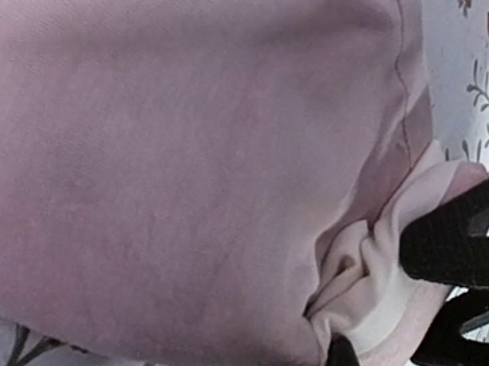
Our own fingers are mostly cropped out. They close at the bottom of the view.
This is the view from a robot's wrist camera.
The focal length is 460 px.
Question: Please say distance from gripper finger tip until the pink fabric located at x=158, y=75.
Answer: ~2.8 inches

